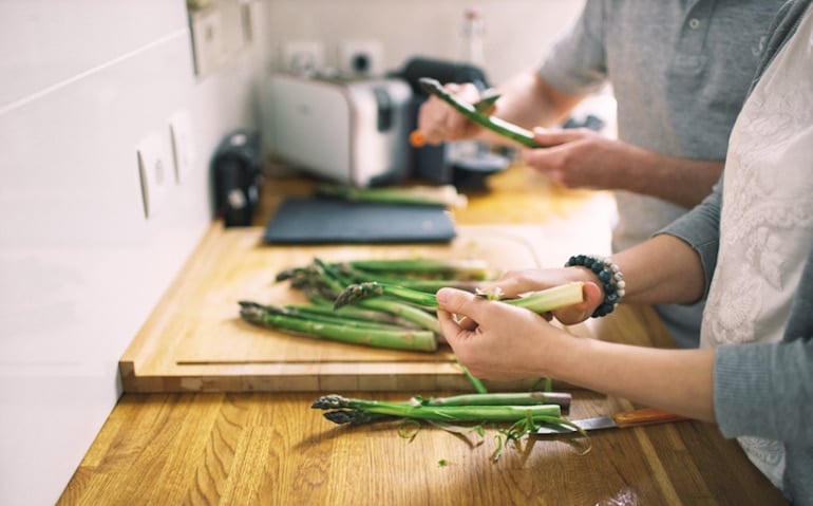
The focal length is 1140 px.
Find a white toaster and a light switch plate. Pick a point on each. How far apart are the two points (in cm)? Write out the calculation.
White toaster: pixel (340, 127), depth ≈ 160.2 cm
Light switch plate: pixel (154, 172), depth ≈ 117.8 cm
Difference in the image plane ≈ 19.2 cm
Depth difference = 160.2 - 117.8 = 42.4 cm
Total distance = √(difference in the image plane² + depth difference²) = √(19.2² + 42.4²) = 46.5 cm
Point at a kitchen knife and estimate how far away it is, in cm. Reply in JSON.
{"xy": [617, 420], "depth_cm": 102.0}
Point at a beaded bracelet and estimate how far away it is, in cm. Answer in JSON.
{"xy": [605, 278], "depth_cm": 99.3}
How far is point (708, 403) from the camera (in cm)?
84.1
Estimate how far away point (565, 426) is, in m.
1.010
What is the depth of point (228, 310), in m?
1.197
